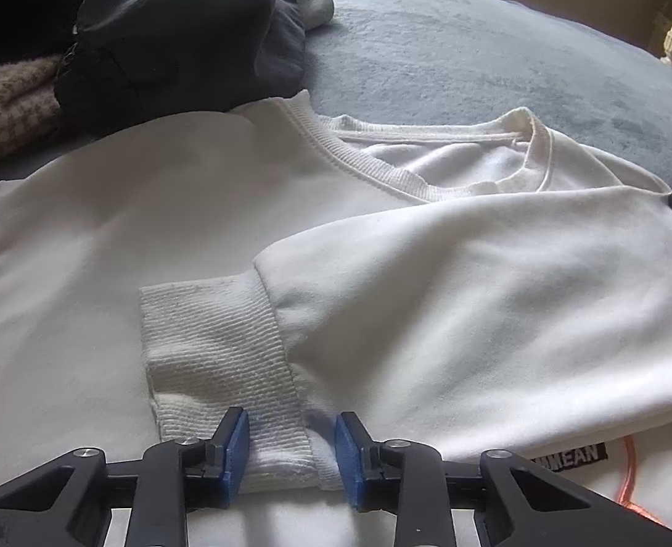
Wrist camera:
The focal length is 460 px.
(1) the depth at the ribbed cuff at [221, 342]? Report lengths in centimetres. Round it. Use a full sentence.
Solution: Relative to the camera, the ribbed cuff at [221, 342] sits at a depth of 15 cm.
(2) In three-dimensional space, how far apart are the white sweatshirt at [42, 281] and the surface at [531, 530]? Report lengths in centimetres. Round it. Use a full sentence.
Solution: The Euclidean distance from the white sweatshirt at [42, 281] to the surface at [531, 530] measures 19 cm.
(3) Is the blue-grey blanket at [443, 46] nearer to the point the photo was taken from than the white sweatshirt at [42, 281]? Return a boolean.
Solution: False
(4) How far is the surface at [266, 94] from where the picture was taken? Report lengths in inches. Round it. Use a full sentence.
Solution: From the lens, the surface at [266, 94] is about 10 in away.
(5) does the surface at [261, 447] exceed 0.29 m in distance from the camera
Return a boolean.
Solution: False
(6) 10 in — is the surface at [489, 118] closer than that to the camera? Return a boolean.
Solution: False
